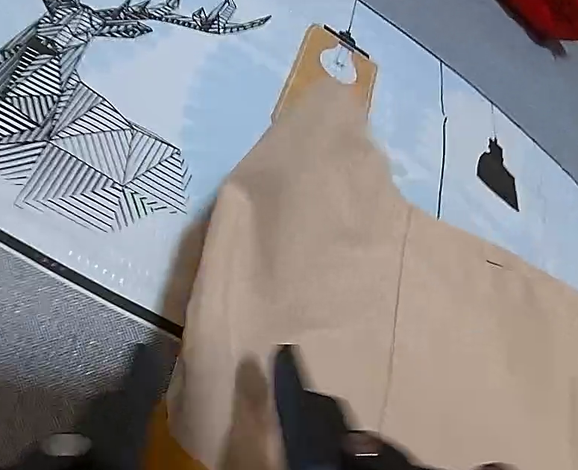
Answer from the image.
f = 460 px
how far is the spot at (x=38, y=171) from the spot at (x=57, y=265) in real life
Roughly is fine.
=> Approx. 0.04 meters
Please tell me the depth of the spot at (x=214, y=48) as seen from the camera. Roughly is fine.
=> Approx. 0.24 meters
Depth reading at the spot at (x=104, y=162)? Roughly is fine.
=> Approx. 0.19 meters
Which one is more distant from the lens: the spot at (x=396, y=217) or the spot at (x=38, y=171)?
=> The spot at (x=396, y=217)
From the camera, how far is the spot at (x=492, y=92)? Roughly is fine.
=> Approx. 0.40 meters
